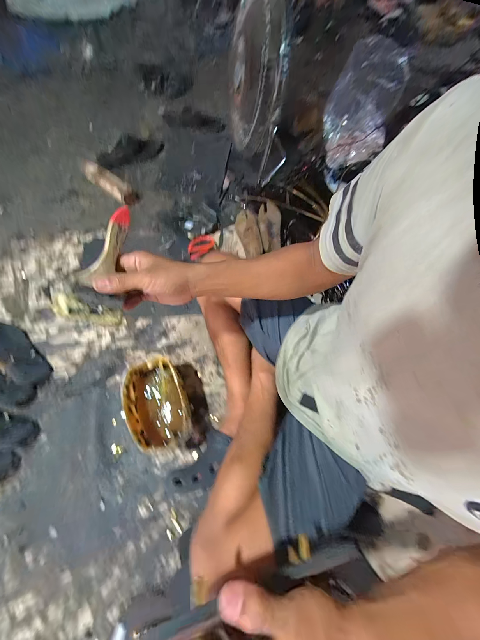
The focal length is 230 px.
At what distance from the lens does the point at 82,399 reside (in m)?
0.582

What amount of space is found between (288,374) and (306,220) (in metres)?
0.539

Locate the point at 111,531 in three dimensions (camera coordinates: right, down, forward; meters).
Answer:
(-0.268, 0.440, 0.485)

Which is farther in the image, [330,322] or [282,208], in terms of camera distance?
[282,208]

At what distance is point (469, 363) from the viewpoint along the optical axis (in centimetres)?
17.2

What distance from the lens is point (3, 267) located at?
733 mm

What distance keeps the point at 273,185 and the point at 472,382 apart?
38.47 inches

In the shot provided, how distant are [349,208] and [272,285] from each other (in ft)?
0.493

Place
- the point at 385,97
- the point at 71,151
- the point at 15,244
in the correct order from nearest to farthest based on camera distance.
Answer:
the point at 15,244 → the point at 385,97 → the point at 71,151

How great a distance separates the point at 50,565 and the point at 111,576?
0.418 ft

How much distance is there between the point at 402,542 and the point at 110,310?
0.746 m

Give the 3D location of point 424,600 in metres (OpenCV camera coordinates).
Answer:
(0.183, 0.277, 0.230)

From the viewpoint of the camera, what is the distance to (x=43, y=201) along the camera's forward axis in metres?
0.884

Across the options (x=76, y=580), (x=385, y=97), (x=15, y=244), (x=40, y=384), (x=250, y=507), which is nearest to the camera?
(x=250, y=507)

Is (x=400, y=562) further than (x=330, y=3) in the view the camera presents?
No

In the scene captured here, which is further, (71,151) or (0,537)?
(71,151)

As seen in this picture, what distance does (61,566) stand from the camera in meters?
0.469

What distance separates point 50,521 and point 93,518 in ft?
0.301

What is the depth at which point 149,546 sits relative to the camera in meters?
0.482

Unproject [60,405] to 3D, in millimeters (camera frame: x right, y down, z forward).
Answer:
(-443, 210, 573)

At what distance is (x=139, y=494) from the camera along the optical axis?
0.517m

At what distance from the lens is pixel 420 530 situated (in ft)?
1.667

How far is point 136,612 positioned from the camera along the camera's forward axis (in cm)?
42.8
